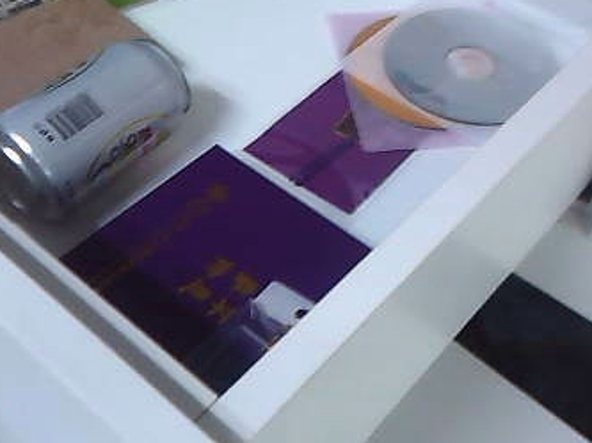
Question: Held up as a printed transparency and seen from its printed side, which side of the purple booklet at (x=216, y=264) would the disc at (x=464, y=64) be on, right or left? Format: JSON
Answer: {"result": "right"}

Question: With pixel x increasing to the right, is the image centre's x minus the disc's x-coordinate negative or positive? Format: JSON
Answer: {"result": "negative"}

